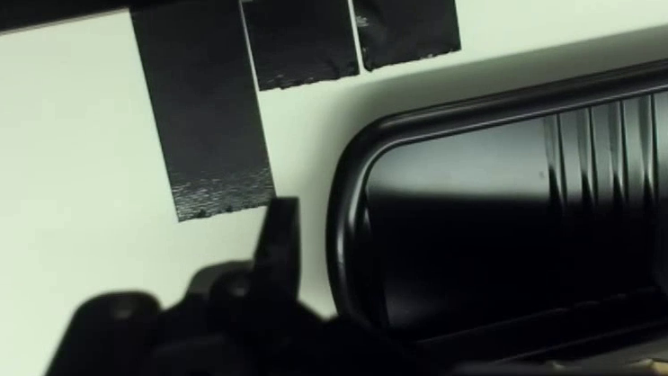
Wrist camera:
> So how far is point [236, 147] from the black ribbed tray @ [489, 162]? (in inches) Roughly is fine.
5
> What's the range from the camera to the black ribbed tray @ [489, 162]? (in inches) Roughly is fine.
14
> What is the depth value of point [346, 228]? (in inches) Roughly is fine.
13
> distance from camera to point [604, 105]? (in inches) Roughly is fine.
13
> Compute the depth of point [584, 40] in camera coordinates. (in inches) Roughly is fine.
13
